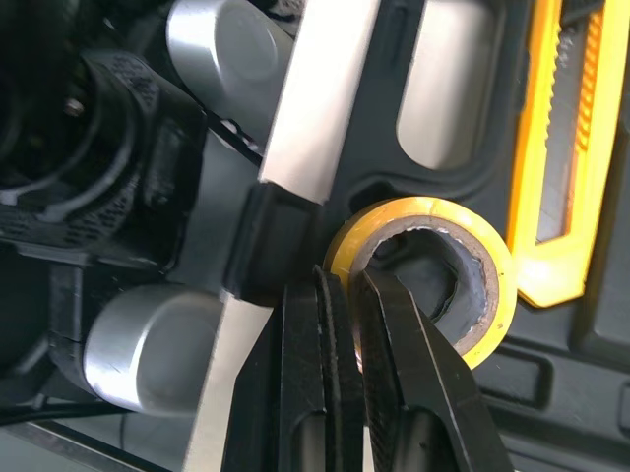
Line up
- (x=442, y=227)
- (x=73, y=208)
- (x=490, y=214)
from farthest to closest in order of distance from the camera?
(x=73, y=208) > (x=490, y=214) > (x=442, y=227)

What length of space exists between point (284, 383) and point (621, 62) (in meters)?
0.142

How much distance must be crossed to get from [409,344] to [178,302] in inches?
8.43

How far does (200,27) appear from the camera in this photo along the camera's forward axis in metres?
0.271

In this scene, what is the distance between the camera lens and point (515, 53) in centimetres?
12.7

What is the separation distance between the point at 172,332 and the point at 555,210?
0.220 m

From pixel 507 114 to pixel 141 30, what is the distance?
10.57 inches

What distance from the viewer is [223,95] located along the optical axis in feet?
0.953

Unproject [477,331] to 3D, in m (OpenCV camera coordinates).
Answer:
(0.042, 0.024, 0.098)

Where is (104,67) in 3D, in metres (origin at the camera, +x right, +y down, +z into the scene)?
(-0.115, -0.094, 0.213)

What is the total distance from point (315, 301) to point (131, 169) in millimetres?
176

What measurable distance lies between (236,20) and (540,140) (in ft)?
0.795

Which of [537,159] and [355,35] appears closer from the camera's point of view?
[537,159]

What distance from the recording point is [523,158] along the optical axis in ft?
0.395

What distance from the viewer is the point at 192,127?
25.2 cm

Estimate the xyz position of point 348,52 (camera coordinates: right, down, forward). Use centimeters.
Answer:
(1.4, -7.3, 15.2)

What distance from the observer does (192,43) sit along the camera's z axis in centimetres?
27.3

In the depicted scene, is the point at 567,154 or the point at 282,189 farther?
the point at 567,154

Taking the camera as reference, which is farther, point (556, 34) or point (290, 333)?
point (556, 34)

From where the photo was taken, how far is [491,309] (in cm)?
9.7

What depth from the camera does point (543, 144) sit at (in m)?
0.121

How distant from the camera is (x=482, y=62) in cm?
14.1

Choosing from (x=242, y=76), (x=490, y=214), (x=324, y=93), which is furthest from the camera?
(x=242, y=76)
